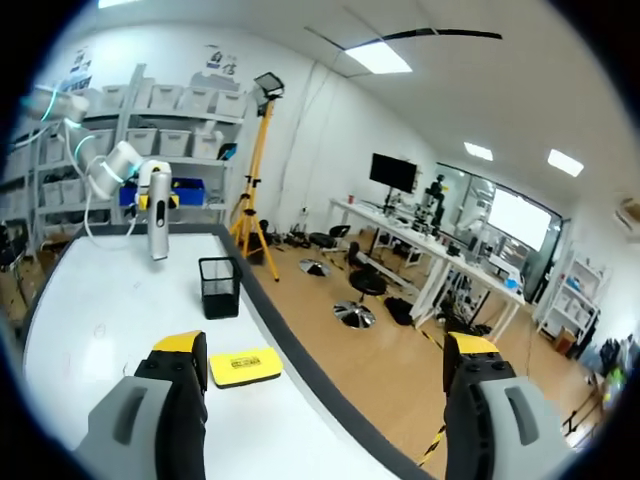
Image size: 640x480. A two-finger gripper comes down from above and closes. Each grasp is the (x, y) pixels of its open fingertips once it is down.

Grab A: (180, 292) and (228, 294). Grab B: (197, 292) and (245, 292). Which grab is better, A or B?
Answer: B

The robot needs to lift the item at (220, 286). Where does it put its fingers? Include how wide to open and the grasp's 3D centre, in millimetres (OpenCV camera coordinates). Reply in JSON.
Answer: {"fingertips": [[198, 289], [244, 285]], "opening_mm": 90, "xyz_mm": [-186, 77, 342]}

